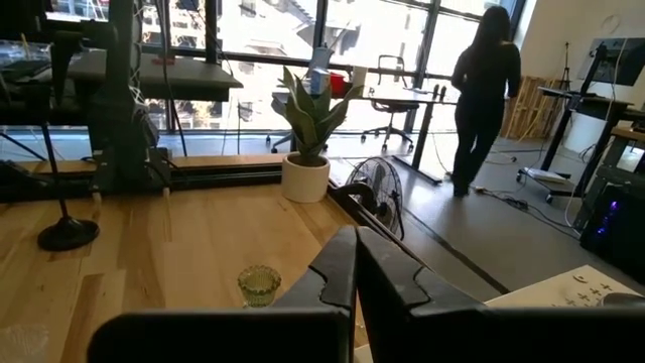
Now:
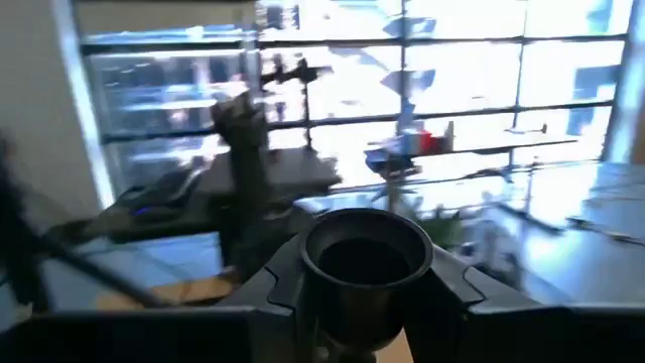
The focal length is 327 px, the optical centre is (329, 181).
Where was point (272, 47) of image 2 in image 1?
out of view
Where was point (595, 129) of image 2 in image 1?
hidden
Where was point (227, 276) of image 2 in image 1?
[94, 159]
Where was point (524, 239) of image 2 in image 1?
[410, 187]
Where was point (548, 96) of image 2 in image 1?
[449, 67]
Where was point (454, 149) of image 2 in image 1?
[362, 96]
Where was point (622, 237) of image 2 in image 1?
[483, 190]
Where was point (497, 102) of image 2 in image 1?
[404, 65]
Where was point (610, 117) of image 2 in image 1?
hidden
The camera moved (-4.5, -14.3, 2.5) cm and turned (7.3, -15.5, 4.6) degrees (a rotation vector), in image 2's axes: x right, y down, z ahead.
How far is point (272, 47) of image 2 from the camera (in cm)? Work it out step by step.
Same point in image 1: out of view, so can't triangulate
Estimated depth ≈ 321.6 cm
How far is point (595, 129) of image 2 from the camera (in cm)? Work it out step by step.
Same point in image 1: hidden, so can't triangulate
Estimated depth ≈ 442.9 cm
